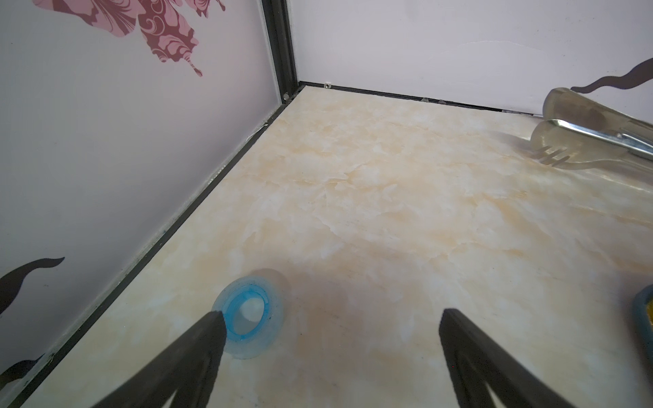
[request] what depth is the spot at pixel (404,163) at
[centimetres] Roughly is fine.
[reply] 28 centimetres, roughly.
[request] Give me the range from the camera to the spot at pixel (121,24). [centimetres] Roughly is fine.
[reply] Maybe 21 centimetres.
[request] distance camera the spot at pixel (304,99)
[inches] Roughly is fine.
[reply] Depth: 15 inches.
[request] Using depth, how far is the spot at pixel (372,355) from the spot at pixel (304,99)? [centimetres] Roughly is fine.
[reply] Roughly 35 centimetres in a straight line.
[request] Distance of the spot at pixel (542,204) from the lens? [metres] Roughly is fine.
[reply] 0.23 metres from the camera.
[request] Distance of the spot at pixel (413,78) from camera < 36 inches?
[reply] yep
